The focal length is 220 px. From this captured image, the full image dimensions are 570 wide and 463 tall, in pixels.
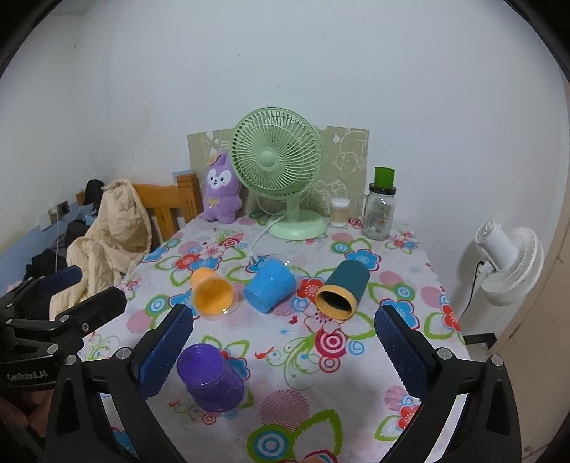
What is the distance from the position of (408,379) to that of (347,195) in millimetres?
638

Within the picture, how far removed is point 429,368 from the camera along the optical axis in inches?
2.17

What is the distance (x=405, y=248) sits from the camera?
50.8 cm

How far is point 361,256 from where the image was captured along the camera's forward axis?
48.2 centimetres

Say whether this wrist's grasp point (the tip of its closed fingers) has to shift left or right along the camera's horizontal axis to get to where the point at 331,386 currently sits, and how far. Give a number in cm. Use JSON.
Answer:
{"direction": "right", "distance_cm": 6.0}

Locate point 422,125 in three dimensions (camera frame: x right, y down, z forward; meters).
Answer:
(0.413, -0.350, 0.481)

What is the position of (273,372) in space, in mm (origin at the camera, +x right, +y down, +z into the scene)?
(-12, 170, 255)

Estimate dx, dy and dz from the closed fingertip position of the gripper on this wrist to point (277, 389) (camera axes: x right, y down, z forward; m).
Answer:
(-0.008, 0.146, 0.103)

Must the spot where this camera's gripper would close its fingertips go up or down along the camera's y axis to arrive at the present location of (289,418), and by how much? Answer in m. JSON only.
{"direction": "down", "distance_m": 0.167}

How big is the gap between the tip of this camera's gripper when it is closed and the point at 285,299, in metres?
0.255

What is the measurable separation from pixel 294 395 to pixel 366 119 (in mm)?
659

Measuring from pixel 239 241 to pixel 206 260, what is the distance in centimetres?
10.9

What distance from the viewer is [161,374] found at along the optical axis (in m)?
0.067

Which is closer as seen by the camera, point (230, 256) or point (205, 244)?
point (230, 256)

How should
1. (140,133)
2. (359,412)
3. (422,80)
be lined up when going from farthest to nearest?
(140,133), (422,80), (359,412)

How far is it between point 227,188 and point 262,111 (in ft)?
0.917

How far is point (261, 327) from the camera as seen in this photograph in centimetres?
32.3

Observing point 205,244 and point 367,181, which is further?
point 367,181

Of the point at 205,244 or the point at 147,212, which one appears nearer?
the point at 205,244

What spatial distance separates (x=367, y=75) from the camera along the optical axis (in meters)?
0.451

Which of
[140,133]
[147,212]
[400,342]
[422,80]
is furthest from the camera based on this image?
[147,212]

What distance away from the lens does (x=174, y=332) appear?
0.083m

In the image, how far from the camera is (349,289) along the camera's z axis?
315 mm

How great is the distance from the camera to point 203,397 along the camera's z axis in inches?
6.91

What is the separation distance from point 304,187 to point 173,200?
53.2 centimetres

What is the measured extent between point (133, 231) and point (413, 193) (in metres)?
0.997

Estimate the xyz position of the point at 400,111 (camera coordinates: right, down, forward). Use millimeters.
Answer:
(340, -382, 481)
